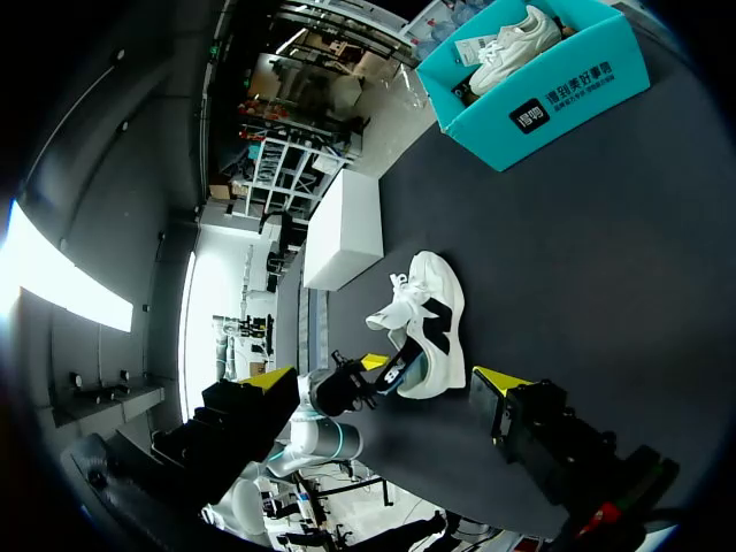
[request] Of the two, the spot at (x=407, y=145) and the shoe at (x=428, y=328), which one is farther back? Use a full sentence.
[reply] Ranking the spot at (x=407, y=145) and the shoe at (x=428, y=328) by depth, the farther comes out as the spot at (x=407, y=145).
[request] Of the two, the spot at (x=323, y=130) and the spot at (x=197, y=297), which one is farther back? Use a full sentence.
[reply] Ranking the spot at (x=323, y=130) and the spot at (x=197, y=297) by depth, the farther comes out as the spot at (x=197, y=297).
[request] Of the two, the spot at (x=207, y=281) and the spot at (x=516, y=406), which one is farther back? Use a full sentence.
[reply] Ranking the spot at (x=207, y=281) and the spot at (x=516, y=406) by depth, the farther comes out as the spot at (x=207, y=281).
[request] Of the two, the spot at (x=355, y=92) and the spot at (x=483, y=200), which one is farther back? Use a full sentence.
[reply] Ranking the spot at (x=355, y=92) and the spot at (x=483, y=200) by depth, the farther comes out as the spot at (x=355, y=92).
